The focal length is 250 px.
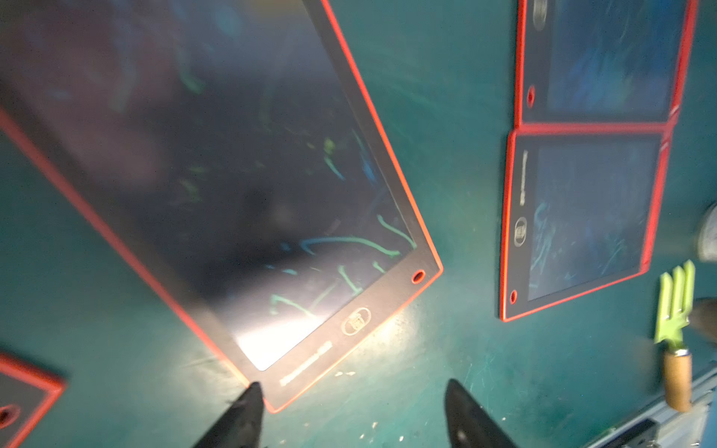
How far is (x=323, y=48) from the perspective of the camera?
5.15 inches

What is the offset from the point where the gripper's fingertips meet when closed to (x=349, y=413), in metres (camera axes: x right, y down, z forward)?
(-0.003, 0.064, 0.082)

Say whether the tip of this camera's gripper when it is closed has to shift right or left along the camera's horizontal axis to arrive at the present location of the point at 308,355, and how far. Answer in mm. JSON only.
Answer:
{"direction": "left", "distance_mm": 29}

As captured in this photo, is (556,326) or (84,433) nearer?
(84,433)

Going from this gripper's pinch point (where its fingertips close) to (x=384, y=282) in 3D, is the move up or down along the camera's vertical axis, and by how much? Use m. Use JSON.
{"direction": "up", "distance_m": 0.024}

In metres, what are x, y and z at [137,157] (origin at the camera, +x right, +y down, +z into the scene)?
(-0.097, -0.035, 0.112)

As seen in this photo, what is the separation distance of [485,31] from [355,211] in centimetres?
13.9

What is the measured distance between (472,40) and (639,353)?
415 millimetres

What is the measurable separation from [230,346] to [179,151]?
0.098 metres

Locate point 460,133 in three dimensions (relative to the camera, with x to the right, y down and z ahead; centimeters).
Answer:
(7.1, -6.7, 16.9)

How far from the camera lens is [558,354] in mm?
256

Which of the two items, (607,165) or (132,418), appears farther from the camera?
(607,165)

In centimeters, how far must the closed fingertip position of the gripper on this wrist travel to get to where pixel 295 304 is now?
6.6

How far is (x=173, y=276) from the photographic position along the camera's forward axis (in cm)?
12.5

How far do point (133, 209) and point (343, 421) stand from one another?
17.4 centimetres

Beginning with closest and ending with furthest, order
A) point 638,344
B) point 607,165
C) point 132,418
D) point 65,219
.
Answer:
point 65,219 → point 132,418 → point 607,165 → point 638,344

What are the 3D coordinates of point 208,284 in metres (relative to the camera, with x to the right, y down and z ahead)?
(-0.076, 0.022, 0.131)

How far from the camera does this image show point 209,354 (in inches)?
5.42

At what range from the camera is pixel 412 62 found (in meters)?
0.149

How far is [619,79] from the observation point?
0.700ft

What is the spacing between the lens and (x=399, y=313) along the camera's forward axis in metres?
0.177

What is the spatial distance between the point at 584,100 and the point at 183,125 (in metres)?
0.286

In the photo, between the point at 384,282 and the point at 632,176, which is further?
the point at 632,176

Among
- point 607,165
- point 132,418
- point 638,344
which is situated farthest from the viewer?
point 638,344

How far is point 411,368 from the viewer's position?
190mm

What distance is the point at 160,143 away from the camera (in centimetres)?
11.4

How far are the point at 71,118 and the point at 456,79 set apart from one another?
0.645 feet
